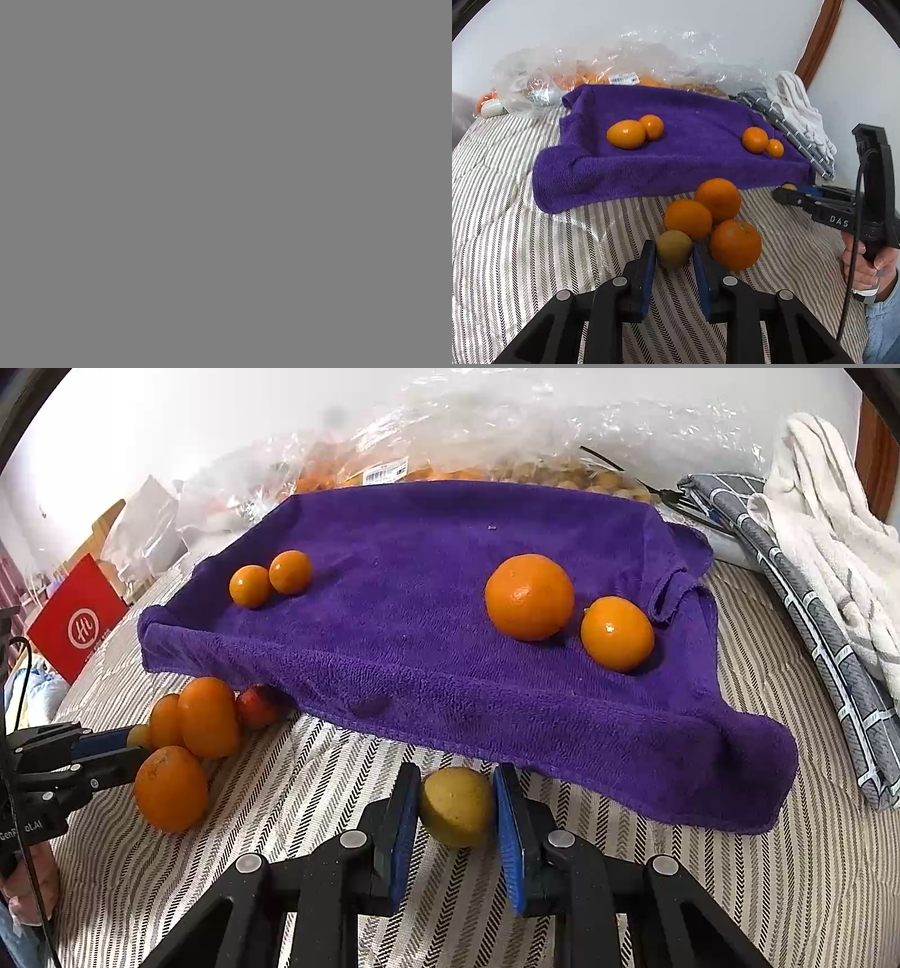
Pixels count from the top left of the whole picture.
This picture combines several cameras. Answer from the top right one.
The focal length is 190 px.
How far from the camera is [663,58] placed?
0.349 m

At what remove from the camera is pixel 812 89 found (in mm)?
517

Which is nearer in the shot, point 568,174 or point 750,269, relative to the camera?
point 568,174

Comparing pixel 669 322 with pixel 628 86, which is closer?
pixel 669 322

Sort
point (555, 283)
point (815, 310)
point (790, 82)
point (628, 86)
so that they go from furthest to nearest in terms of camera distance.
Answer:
point (790, 82) > point (628, 86) > point (815, 310) > point (555, 283)

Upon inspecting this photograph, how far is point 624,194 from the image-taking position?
0.501 ft

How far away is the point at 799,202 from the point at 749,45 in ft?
1.648

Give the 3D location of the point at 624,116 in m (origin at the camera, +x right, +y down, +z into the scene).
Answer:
(-0.072, -0.095, 0.251)

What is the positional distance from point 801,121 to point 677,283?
17.77 inches

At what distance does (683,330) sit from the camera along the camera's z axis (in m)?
0.090

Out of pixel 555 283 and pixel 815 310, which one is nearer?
pixel 555 283

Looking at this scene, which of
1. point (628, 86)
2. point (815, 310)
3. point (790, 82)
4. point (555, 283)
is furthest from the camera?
point (790, 82)

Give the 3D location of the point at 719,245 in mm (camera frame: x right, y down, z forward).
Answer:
(30, 44, 123)

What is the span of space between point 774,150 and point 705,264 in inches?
9.96

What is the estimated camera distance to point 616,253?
120 mm

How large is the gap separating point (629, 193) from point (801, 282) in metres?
0.185

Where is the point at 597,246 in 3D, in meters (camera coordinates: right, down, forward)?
(-0.056, 0.045, 0.120)

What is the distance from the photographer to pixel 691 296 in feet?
0.362

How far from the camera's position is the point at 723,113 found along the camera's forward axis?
13.93 inches

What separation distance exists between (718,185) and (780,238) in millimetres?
98

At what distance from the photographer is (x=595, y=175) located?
12.5 centimetres

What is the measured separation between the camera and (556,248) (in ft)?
0.354
